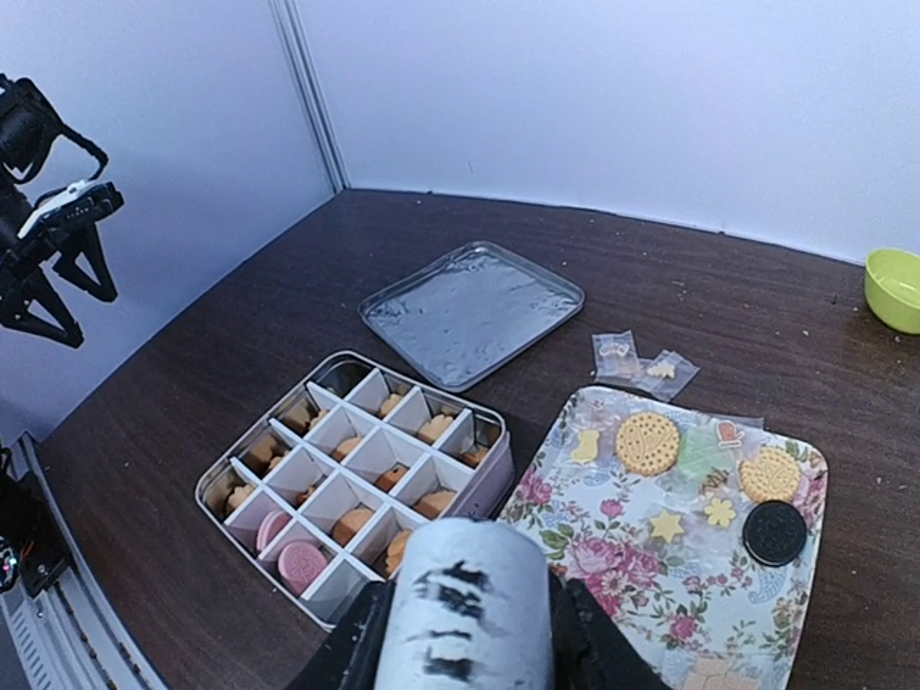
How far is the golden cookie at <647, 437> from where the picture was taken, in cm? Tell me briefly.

Approximately 34 centimeters.

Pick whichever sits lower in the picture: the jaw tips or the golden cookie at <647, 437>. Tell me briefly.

The jaw tips are lower in the picture.

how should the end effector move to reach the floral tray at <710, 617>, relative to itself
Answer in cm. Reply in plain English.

Looks like 15 centimeters to the right, 16 centimeters down and 9 centimeters forward.

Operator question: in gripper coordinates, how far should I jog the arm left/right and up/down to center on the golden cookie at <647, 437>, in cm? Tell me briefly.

Move 13 centimeters to the right and 11 centimeters down.

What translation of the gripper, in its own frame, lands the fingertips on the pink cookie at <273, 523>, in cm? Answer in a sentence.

Shift 14 centimeters to the left, 15 centimeters down and 16 centimeters forward.

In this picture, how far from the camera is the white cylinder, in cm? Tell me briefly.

Estimated at 7 centimeters.

